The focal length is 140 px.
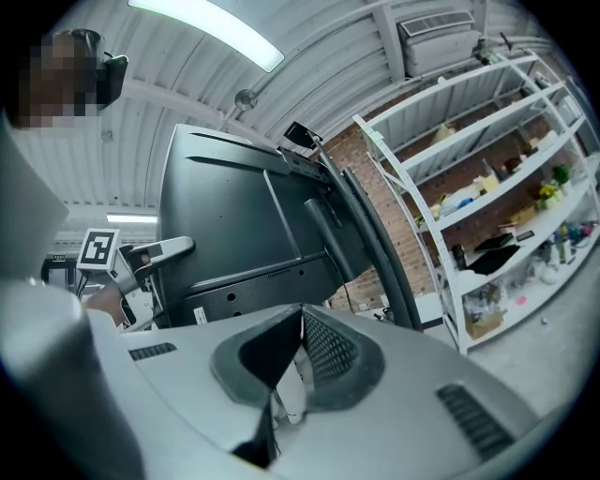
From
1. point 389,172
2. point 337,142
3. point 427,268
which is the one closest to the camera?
point 427,268

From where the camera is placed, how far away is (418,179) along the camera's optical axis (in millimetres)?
1054

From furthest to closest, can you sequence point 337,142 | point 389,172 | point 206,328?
point 337,142 > point 389,172 > point 206,328

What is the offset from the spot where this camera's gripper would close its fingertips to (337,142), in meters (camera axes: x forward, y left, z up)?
(1.510, -0.470, 1.285)

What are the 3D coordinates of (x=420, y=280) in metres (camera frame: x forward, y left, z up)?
(1.126, -1.178, -0.438)

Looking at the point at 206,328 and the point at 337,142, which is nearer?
the point at 206,328

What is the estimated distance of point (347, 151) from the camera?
1545 millimetres

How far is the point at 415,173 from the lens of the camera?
0.87m

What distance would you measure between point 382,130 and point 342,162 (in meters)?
0.72

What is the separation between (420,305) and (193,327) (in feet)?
5.72

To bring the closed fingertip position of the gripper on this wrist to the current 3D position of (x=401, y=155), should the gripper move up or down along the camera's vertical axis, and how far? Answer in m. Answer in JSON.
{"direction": "up", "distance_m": 0.913}

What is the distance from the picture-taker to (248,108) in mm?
932

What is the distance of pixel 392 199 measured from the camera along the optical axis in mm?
1282

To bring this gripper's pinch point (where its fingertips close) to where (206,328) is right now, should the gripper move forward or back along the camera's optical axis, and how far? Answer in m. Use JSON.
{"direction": "back", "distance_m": 0.043}

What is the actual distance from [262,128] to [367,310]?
2573 mm

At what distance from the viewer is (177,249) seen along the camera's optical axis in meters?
0.19

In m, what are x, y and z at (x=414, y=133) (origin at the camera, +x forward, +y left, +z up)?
(0.989, -1.125, 1.023)

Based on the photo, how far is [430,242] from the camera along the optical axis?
1041mm

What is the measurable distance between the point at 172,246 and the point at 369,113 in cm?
223.8

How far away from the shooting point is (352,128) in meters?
1.49

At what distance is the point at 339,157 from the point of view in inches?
63.11

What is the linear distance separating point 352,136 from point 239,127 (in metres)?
1.36

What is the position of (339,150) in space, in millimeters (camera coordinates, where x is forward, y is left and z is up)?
(1599, -485, 1090)

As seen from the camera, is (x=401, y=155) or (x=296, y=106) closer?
(x=401, y=155)

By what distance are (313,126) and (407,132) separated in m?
1.30

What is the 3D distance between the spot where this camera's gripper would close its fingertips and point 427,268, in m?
1.59
